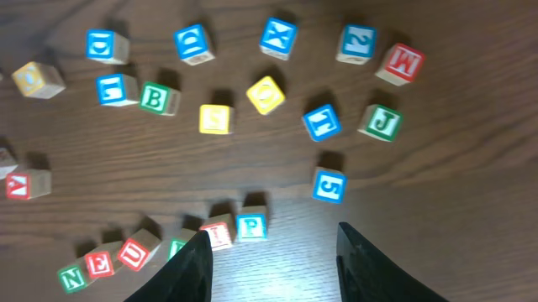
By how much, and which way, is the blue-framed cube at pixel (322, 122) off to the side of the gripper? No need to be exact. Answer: 6 centimetres to the right
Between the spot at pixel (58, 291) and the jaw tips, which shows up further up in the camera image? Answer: The jaw tips
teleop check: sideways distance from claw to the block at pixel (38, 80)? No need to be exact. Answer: 26 centimetres to the left
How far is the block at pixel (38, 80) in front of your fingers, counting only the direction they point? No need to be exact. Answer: About 23 centimetres
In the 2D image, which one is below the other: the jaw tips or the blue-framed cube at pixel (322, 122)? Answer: The jaw tips
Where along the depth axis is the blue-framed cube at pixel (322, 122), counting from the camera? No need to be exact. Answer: About 28 centimetres
